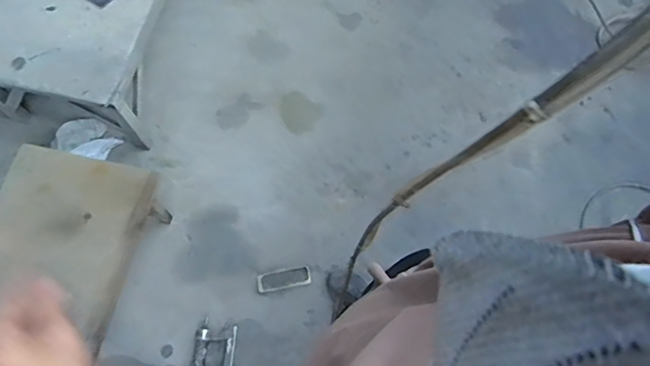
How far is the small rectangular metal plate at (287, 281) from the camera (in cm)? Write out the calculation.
Edge pixels: (256, 285), (310, 274)
Physical size ≈ 17.8 cm
Size in the image = sqrt((310 - 256)^2 + (285 - 274)^2) = 55 px
Focal length ≈ 490 px
Distance = focal length * physical size / size in the image = 490 * 17.8 / 55 = 158.6 cm
